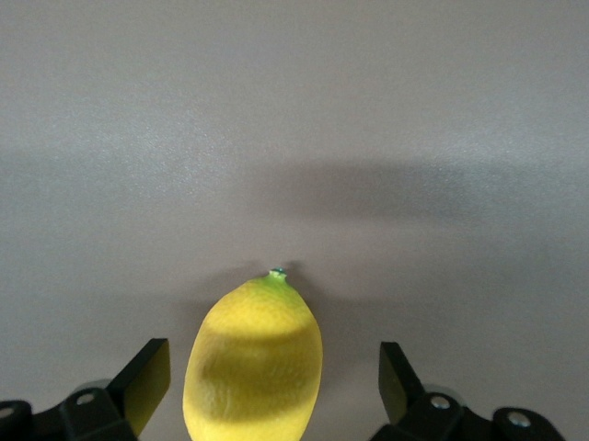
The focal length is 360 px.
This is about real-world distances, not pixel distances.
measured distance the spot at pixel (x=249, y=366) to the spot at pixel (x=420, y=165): 12.9 cm.
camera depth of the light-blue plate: Can't see any light-blue plate.
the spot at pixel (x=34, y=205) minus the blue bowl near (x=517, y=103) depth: No blue bowl in view.
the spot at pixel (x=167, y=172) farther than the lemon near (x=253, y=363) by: 4.2 cm.
